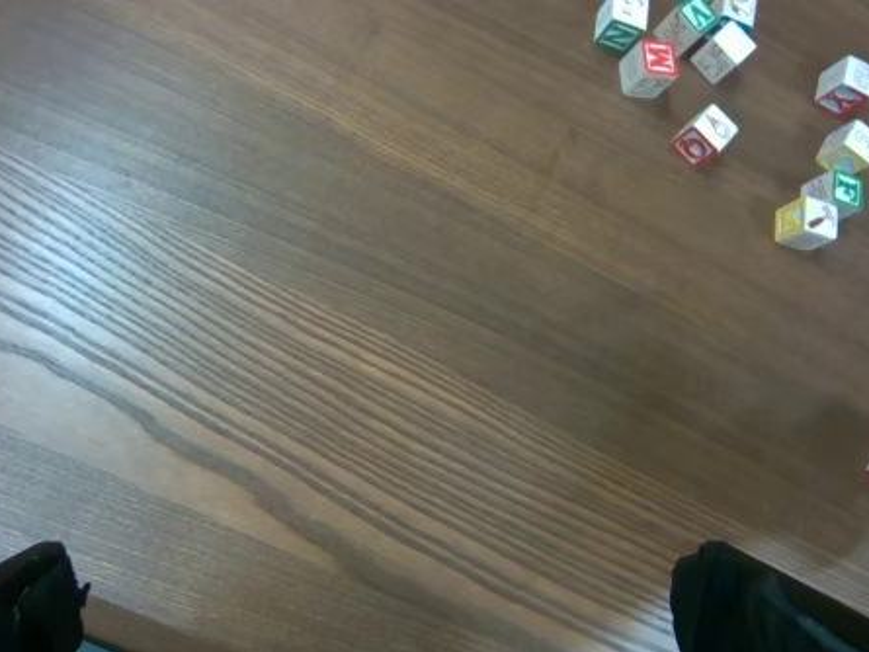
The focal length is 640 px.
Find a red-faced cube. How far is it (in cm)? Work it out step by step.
Position in the image: (647, 67)
Edges: (620, 68), (678, 68)
Apparent size = 678 - 620 = 58 px
Actual size: about 4.3 cm
Distance = focal length * actual size / apparent size = 640 * 4.3 / 58 = 47.4 cm
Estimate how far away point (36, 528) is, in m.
0.363
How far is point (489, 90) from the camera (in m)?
0.481
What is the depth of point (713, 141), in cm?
48.1
